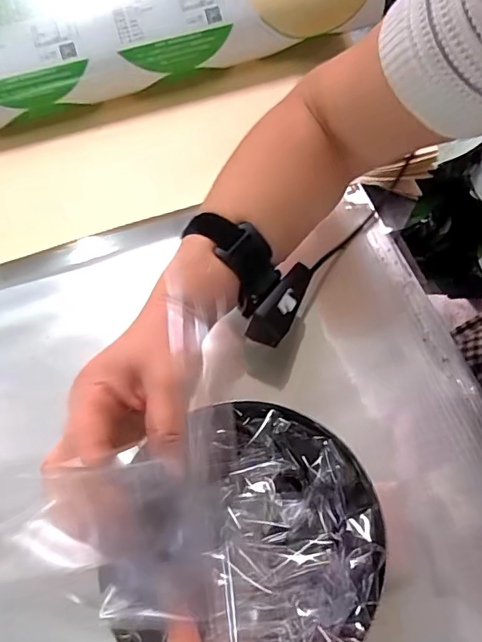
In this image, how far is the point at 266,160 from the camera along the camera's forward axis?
381mm

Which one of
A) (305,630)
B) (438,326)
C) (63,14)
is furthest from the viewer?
(63,14)

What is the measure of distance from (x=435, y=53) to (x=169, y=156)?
1.153ft

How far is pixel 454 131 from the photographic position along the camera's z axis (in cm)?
31.0

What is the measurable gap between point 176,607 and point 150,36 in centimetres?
54.1

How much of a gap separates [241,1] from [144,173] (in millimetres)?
209

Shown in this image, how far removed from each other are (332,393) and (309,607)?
0.24m

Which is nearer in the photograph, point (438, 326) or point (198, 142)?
point (438, 326)

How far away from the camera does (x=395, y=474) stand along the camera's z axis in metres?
0.47

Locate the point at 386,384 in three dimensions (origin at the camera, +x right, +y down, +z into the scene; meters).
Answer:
(0.151, 0.067, 0.494)

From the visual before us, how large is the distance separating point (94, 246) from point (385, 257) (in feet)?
0.91

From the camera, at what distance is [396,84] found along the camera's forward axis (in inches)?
12.18

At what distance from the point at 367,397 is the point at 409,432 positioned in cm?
5.3

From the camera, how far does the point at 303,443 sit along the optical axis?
1.078 ft

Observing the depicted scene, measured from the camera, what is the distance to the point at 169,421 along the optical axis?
0.933 ft

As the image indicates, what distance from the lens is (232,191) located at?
15.10 inches

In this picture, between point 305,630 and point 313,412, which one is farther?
point 313,412

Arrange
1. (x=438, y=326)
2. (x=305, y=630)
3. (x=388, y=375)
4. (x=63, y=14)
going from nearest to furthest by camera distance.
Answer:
(x=305, y=630)
(x=438, y=326)
(x=388, y=375)
(x=63, y=14)

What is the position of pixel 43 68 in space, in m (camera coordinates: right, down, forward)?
(-0.207, -0.264, 0.524)

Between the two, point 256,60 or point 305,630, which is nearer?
point 305,630

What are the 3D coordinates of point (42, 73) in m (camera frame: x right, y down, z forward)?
(-0.209, -0.260, 0.525)

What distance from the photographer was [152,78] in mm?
559

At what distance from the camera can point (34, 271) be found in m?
0.45
